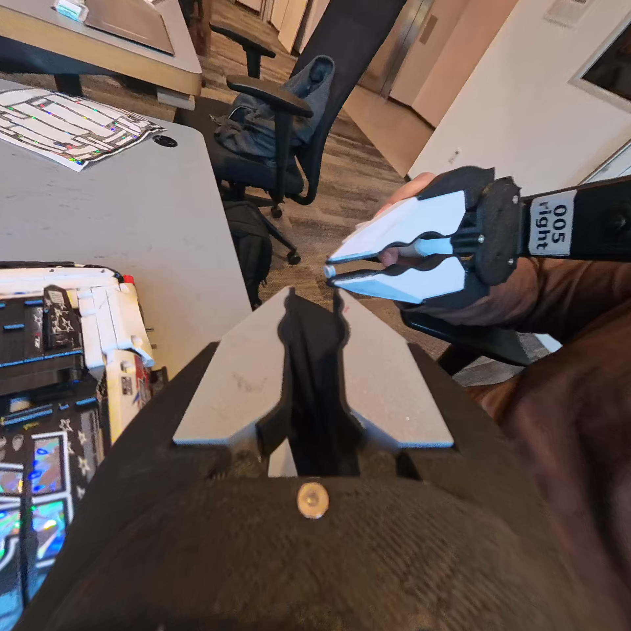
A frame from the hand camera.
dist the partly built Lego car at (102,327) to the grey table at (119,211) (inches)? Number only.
8
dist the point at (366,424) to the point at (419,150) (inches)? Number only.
176
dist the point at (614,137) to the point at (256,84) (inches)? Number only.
84
